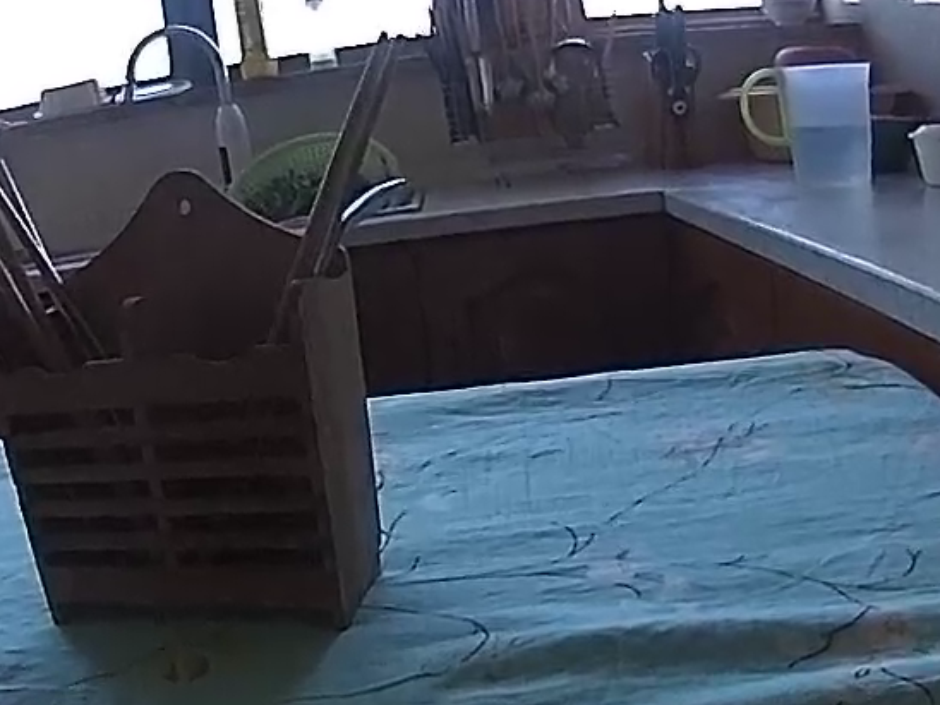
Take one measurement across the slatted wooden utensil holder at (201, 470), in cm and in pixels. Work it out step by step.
True span ~ 18.0 cm
Opposite edges: (157, 184), (202, 615)
Apparent span = sqrt((202 - 157)**2 + (615 - 184)**2) = 433 px
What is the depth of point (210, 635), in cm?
40.5
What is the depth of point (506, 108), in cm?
165.0
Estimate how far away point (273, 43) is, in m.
1.904
